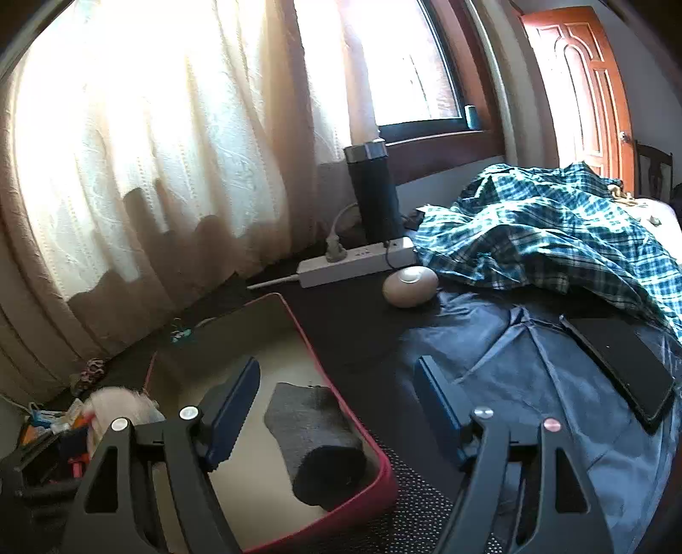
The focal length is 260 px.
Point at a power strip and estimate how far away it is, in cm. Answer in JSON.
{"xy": [358, 262], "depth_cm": 38.9}
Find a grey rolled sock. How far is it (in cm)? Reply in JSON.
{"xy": [316, 443], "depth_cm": 12.4}
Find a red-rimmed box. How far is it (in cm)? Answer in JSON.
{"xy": [383, 477], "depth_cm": 10.2}
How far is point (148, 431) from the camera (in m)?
0.063
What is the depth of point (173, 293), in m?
0.437
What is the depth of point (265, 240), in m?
0.464
